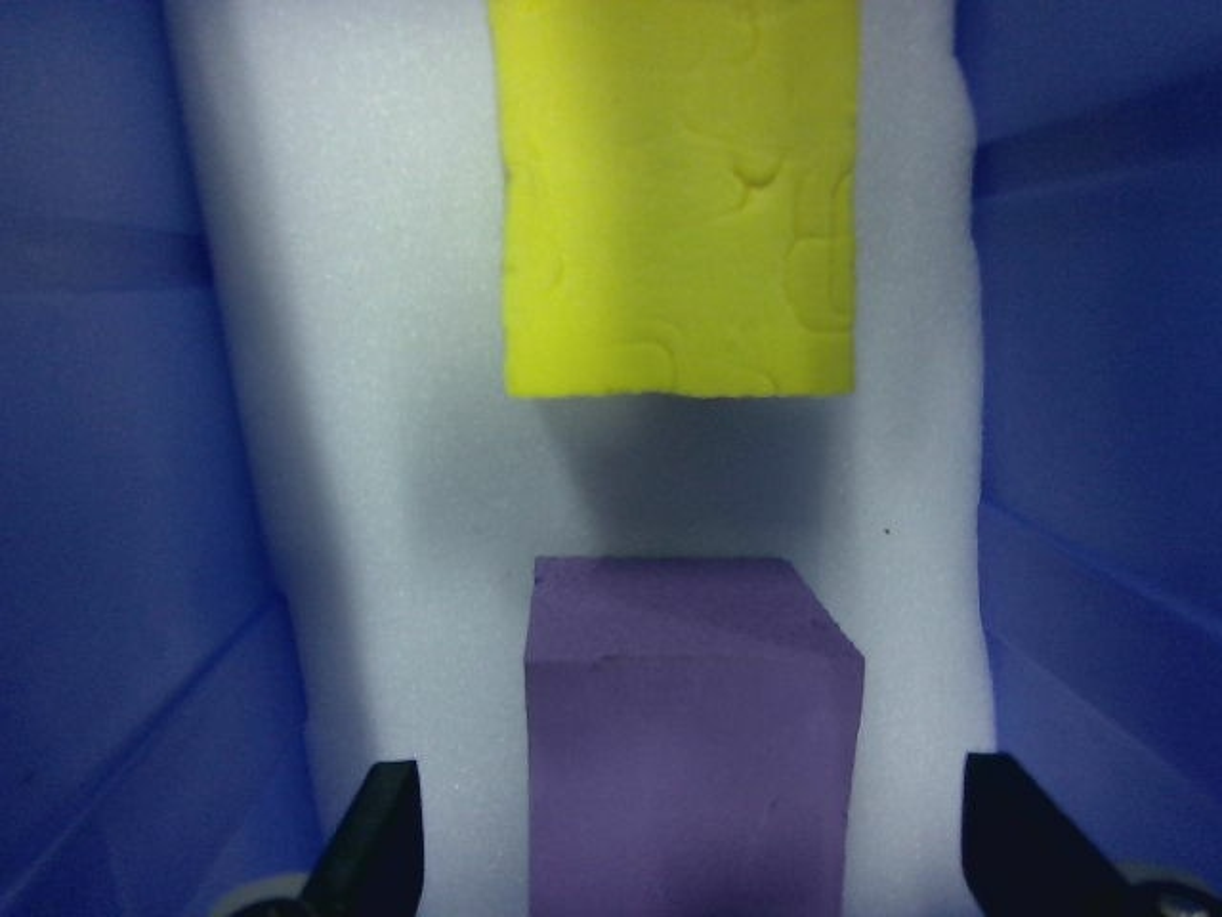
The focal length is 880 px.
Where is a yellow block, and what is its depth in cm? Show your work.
Pixel: (673, 191)
Endpoints: (505, 199), (852, 199)
Apparent size = 852 - 505 = 347 px
Actual size ~ 5.6 cm
Depth = focal length * actual size / apparent size = 880 * 5.6 / 347 = 14.2 cm
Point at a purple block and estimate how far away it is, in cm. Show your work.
Pixel: (692, 734)
Endpoints: (527, 737), (856, 737)
Apparent size = 856 - 527 = 329 px
Actual size ~ 5.9 cm
Depth = focal length * actual size / apparent size = 880 * 5.9 / 329 = 15.8 cm
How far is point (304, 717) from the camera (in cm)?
21.5
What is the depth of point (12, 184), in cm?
13.5
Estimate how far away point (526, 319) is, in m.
0.145
